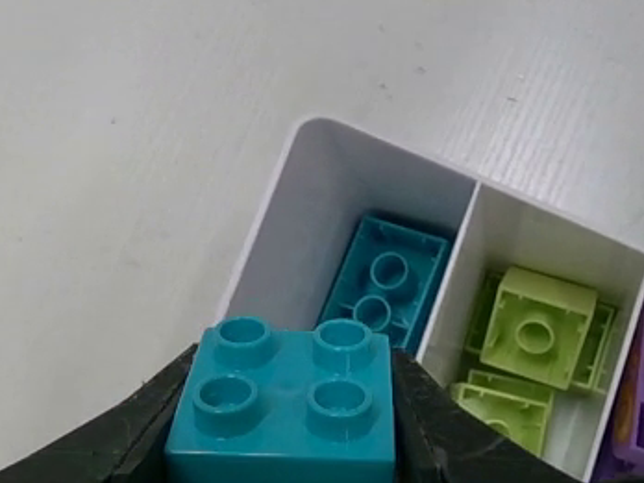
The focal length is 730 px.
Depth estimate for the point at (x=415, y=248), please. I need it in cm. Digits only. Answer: 24.9
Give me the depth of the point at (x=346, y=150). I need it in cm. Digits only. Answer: 20.9
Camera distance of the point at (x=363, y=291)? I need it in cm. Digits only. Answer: 25.2
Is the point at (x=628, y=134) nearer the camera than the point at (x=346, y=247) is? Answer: no
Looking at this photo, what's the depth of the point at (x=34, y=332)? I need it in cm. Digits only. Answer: 34.9
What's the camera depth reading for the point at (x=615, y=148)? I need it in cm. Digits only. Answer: 30.8
